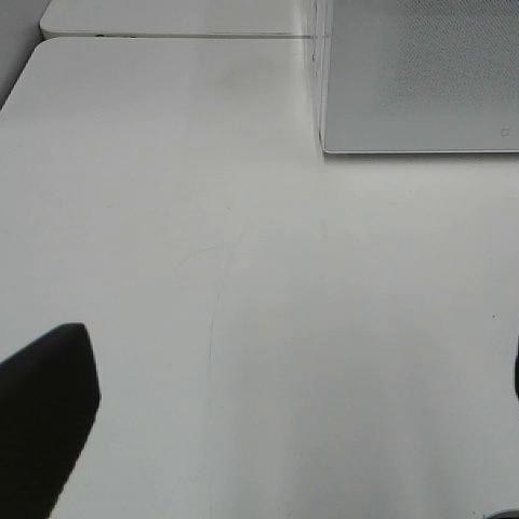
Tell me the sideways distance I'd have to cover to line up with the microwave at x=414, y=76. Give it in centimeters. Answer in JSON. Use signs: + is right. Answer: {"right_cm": 10.0}
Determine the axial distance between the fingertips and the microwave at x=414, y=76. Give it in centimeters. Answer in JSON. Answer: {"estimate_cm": 38.9}
